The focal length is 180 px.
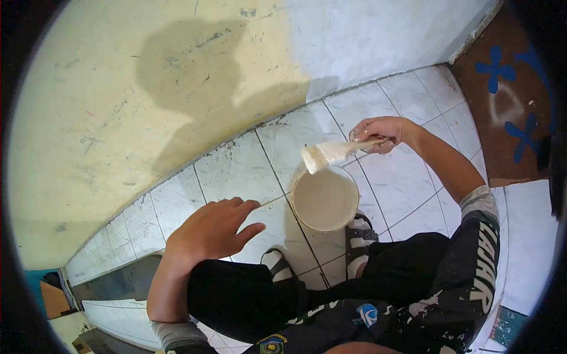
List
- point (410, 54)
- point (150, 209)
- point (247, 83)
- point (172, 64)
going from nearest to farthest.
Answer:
1. point (172, 64)
2. point (247, 83)
3. point (410, 54)
4. point (150, 209)

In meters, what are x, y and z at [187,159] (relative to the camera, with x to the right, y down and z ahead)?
(-0.412, -0.071, 0.666)

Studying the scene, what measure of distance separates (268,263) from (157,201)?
60.1 cm

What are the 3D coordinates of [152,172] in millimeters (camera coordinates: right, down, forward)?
(-549, -14, 592)

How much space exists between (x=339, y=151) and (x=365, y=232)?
15.29 inches

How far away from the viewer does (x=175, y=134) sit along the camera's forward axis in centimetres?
47.5

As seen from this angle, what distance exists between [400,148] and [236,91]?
65.3 cm

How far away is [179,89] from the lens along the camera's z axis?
0.327 metres

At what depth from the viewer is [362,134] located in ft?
1.080

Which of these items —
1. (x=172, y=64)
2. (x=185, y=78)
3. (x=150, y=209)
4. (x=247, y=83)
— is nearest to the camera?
(x=172, y=64)

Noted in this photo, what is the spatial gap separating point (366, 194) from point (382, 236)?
0.605 ft

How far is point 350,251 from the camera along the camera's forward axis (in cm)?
56.7

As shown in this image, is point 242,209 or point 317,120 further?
point 317,120

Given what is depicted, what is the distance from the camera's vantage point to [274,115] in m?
0.676

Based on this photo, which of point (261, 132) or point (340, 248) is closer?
point (340, 248)

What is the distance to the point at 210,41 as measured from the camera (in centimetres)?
25.3

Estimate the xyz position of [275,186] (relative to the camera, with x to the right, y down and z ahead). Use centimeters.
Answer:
(-4.2, 3.6, 66.4)

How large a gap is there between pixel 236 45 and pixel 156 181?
706 millimetres

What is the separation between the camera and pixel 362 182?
25.19 inches

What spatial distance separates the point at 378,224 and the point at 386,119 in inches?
17.77

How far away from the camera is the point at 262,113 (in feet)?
2.042

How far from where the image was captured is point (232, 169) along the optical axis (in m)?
0.682

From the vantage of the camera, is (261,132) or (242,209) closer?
(242,209)
